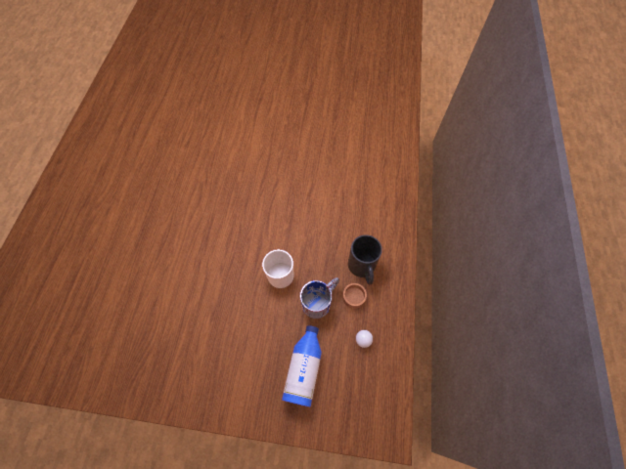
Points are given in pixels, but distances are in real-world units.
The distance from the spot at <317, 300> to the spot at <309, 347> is 14 centimeters.
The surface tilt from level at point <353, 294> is 1 degree.
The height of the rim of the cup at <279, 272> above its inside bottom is 8 centimeters.
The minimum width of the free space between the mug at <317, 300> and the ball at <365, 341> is 9 centimeters.
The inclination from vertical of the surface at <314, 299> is 90 degrees.
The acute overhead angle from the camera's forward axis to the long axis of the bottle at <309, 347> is 13 degrees.
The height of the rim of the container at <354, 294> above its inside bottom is 2 centimeters.
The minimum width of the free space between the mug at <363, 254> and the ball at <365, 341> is 11 centimeters.
